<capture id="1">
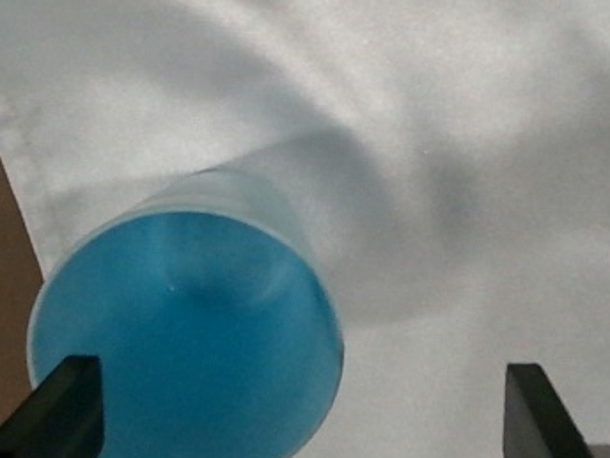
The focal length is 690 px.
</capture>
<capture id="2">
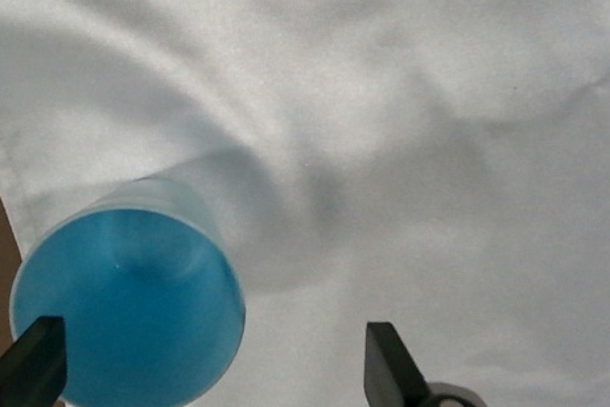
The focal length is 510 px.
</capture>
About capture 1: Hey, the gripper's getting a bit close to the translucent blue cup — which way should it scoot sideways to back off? right
